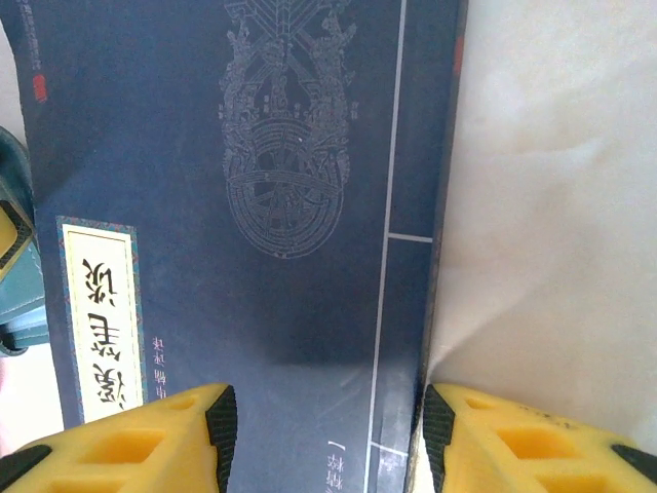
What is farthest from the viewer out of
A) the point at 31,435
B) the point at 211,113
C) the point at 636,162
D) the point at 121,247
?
the point at 31,435

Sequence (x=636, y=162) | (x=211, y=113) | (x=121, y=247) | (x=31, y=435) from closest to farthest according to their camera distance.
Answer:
(x=636, y=162) → (x=211, y=113) → (x=121, y=247) → (x=31, y=435)

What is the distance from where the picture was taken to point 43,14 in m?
0.106

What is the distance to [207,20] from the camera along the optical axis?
85mm

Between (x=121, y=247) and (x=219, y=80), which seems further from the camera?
(x=121, y=247)

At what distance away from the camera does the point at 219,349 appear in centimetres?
10.8

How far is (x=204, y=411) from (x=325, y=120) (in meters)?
0.059

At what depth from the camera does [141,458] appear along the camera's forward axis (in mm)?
71

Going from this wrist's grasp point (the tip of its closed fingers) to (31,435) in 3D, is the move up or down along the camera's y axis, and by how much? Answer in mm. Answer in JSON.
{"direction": "down", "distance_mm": 52}

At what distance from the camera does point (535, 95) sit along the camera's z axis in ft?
0.231

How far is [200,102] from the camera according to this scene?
88 millimetres

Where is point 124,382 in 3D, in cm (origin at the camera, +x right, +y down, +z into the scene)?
(-6.5, 4.2, 12.8)

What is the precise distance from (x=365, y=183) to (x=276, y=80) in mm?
27

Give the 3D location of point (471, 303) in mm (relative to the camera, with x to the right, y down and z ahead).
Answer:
(29, 11, 83)

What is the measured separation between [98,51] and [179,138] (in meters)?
0.033

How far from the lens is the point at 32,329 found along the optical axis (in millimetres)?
154

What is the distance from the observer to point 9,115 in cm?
14.6

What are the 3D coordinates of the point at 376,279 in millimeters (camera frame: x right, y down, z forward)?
(10, 6, 83)

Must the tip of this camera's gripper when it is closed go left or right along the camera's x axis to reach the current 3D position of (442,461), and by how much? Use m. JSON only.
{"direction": "right", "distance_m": 0.022}

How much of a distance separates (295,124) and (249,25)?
0.072 feet

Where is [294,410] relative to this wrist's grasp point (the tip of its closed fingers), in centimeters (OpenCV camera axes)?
(-0.9, 0.5, 0.9)

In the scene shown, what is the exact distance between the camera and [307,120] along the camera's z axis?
0.257 ft

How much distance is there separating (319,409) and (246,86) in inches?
2.97

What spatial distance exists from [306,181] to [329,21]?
0.030 m

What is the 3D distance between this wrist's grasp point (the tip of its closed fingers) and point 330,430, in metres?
0.010

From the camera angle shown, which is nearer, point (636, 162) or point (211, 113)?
point (636, 162)

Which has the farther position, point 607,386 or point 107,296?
point 107,296
